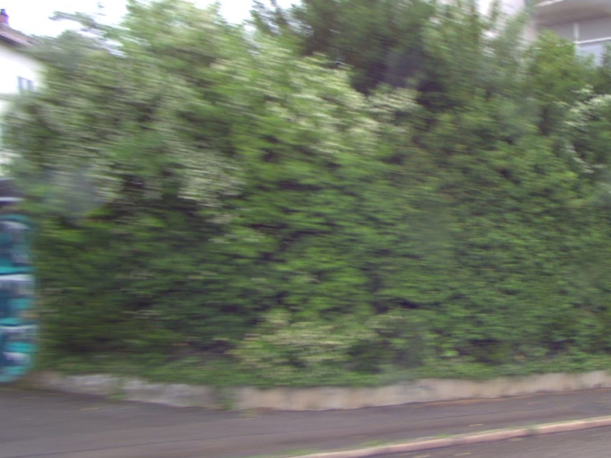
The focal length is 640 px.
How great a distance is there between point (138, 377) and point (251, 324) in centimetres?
168

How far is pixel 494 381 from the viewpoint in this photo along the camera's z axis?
952 cm

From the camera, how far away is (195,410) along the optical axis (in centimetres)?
837

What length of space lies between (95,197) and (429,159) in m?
4.80

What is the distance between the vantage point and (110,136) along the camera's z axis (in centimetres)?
888

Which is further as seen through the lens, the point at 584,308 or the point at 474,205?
the point at 584,308

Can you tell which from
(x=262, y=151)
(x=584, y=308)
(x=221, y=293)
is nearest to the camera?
(x=221, y=293)

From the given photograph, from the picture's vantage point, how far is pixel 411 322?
907cm

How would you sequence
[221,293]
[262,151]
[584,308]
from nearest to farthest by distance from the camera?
[221,293] < [262,151] < [584,308]

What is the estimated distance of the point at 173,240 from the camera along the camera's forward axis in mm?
8806

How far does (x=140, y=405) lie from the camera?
8.63 meters

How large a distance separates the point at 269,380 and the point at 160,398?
1.60 meters

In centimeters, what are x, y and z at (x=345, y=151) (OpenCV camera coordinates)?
(58, -104, 913)

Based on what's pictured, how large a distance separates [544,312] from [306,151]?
461 cm

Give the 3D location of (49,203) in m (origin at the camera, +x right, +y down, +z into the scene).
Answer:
(-3.35, -0.30, 9.04)

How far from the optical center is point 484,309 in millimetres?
9766

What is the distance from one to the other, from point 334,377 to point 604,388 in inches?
193

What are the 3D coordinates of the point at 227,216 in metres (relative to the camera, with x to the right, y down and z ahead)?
(-1.01, -0.15, 8.73)

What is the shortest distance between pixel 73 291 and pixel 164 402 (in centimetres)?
197

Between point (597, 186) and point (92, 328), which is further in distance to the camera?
point (597, 186)

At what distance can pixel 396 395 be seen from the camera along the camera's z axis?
890 centimetres

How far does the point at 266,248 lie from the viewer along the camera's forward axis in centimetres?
884
